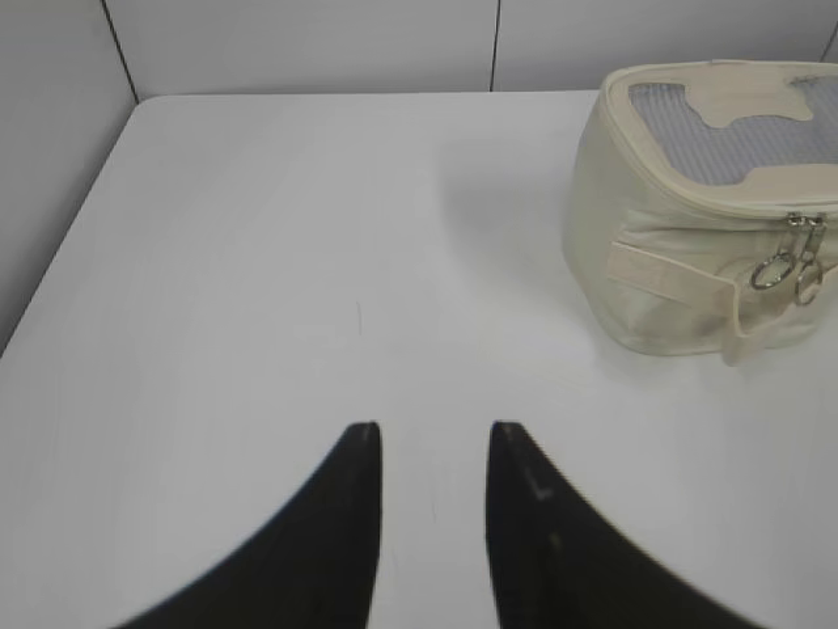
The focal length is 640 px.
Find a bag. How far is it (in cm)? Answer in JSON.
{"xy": [702, 226], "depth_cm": 36.8}
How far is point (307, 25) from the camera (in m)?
0.656
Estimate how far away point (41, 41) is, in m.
0.522
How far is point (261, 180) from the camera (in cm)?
57.8
